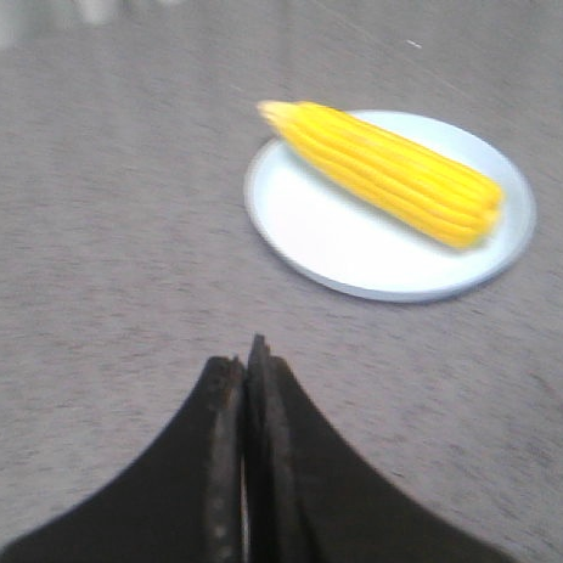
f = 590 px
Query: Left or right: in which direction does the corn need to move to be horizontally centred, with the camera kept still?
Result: left
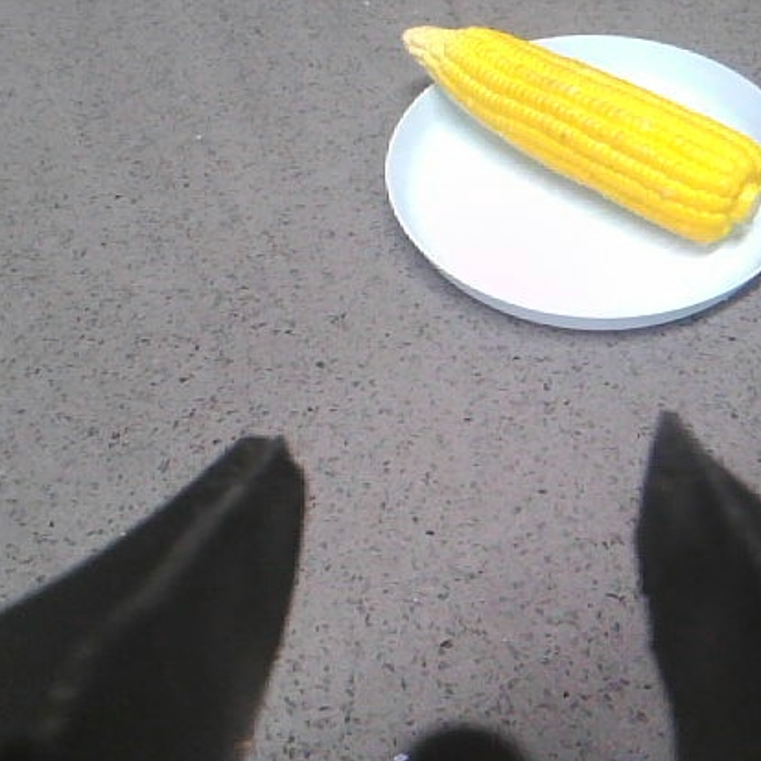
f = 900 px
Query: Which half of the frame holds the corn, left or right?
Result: right
